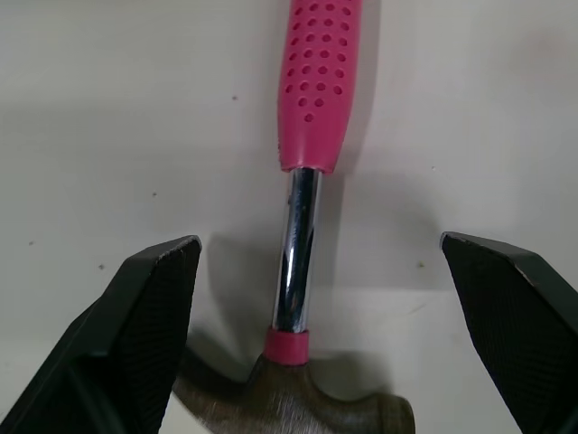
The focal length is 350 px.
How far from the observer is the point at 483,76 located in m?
0.103

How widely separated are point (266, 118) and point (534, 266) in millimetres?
77

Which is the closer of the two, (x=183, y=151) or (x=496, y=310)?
(x=496, y=310)

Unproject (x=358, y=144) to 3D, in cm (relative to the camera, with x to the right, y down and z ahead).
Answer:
(2.0, -2.1, 10.2)

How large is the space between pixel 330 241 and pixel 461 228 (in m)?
0.038

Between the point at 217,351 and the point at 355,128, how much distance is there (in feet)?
0.249

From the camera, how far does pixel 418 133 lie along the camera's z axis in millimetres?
102

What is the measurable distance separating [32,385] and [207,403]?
0.152ft

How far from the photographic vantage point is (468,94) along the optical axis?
0.103 metres

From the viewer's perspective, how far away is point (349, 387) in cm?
9.8

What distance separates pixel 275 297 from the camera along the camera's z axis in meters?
0.096

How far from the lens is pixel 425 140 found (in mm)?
102

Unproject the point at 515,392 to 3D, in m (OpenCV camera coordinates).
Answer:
(0.047, 0.036, 0.072)

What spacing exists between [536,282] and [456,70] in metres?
0.067

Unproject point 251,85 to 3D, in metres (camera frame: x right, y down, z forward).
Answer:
(-0.012, -0.040, 0.107)

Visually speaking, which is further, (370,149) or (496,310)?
(370,149)

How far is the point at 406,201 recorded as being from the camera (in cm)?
10.1

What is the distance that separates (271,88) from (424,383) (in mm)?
95

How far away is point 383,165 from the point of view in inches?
4.00

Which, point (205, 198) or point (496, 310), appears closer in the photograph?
point (496, 310)

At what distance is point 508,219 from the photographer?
9.9 centimetres
